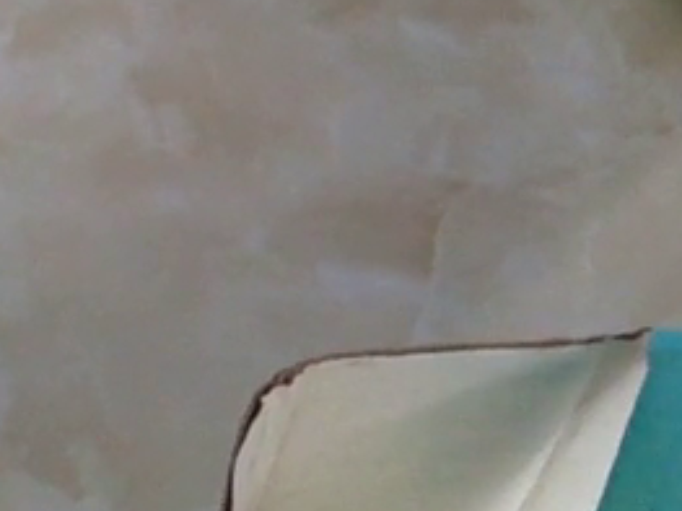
* **the surface at [219, 180] depth (from camera) (m):** 0.240
* **distance camera to the surface at [92, 460] (m):** 0.195
* **farthest of the surface at [50, 369] and the surface at [154, 125]:** surface at [154, 125]
* **the surface at [613, 213] distance from viewpoint (m):** 0.266
* **depth reading for the surface at [146, 255] (m):** 0.224
* **sensor-to-surface at [156, 367] distance (m):** 0.210
